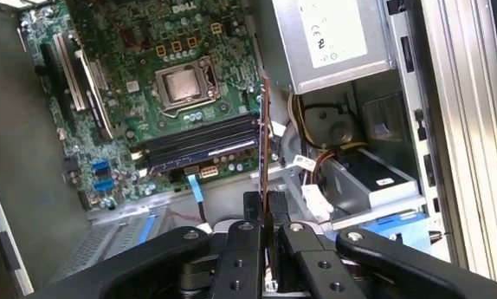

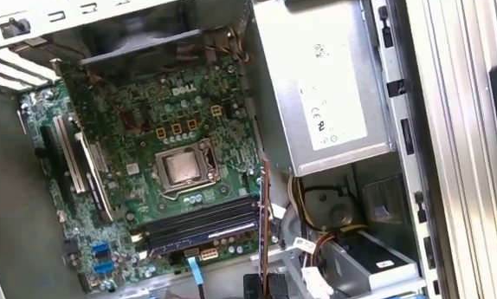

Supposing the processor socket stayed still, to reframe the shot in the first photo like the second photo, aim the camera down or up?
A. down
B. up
B
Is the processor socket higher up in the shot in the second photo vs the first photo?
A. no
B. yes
A
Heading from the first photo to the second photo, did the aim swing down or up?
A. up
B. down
A
